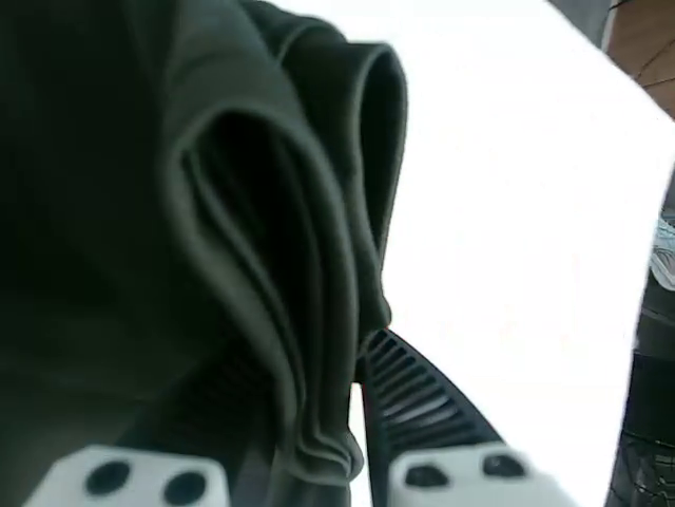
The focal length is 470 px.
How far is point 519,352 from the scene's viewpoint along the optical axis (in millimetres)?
280

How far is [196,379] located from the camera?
3.94 inches

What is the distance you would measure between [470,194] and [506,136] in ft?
0.143

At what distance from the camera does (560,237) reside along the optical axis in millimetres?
297

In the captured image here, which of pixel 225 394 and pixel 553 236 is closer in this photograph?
pixel 225 394

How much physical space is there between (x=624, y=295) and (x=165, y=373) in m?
0.311

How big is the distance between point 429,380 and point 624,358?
0.972 feet

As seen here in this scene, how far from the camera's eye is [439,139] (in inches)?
9.74

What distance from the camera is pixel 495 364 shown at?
27.0 cm

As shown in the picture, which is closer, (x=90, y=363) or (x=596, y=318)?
(x=90, y=363)

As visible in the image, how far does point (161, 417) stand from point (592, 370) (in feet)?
0.998

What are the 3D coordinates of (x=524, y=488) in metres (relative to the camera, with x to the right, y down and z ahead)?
(0.027, 0.036, 0.072)

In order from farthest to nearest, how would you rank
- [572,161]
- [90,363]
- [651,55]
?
[651,55] > [572,161] > [90,363]

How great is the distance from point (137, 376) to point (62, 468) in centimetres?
8.0

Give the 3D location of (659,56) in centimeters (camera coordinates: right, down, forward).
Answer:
(82.8, -52.4, 126.2)

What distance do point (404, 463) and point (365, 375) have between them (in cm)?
3.2

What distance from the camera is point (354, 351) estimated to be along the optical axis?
0.118 meters

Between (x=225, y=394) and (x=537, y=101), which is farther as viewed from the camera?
(x=537, y=101)

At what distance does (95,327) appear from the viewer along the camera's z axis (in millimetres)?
144

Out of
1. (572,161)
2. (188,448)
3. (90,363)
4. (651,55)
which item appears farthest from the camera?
(651,55)

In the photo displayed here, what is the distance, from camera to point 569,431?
0.304m

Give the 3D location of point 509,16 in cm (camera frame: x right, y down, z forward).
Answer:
(9.2, -13.5, 27.2)

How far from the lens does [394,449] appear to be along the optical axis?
8.4 cm
